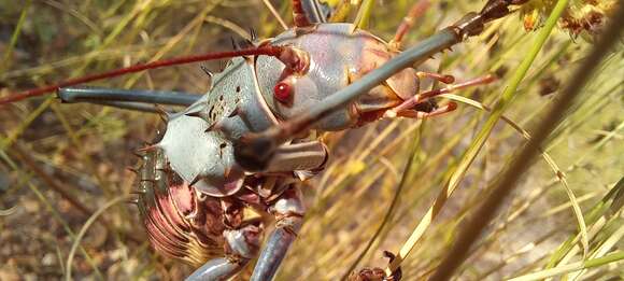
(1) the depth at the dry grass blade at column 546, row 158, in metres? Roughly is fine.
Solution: 0.08 metres.
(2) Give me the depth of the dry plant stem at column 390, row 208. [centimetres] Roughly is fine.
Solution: Somewhere near 10 centimetres.
